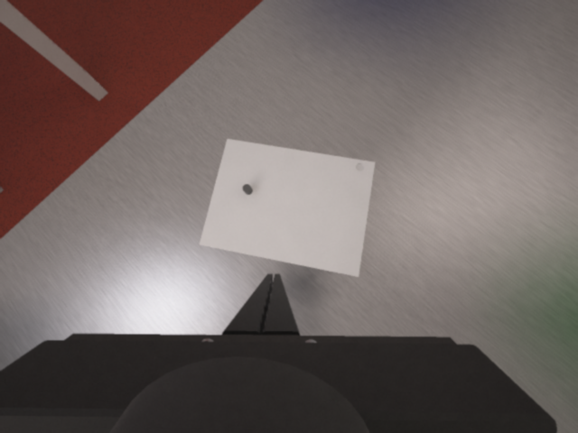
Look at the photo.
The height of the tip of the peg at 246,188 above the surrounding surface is 1.3 cm.
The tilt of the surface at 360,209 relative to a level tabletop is 0 degrees.
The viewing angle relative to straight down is 12 degrees.
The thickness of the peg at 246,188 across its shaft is 1.2 cm.
